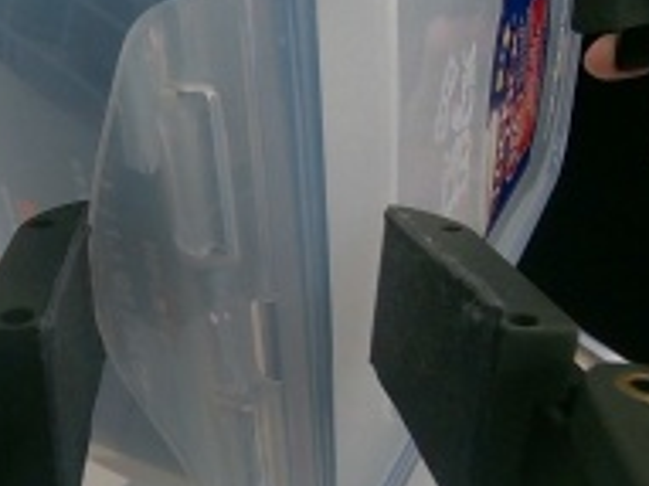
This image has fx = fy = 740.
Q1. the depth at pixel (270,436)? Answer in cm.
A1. Around 14.0 centimeters.

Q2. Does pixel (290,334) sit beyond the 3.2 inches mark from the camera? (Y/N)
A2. Y.

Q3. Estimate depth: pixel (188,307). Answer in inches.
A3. Around 5.0 inches.

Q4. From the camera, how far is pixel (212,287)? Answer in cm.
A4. Around 12.4 centimeters.

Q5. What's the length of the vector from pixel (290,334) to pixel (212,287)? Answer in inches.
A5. Around 0.6 inches.

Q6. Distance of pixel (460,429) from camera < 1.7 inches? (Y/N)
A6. N.

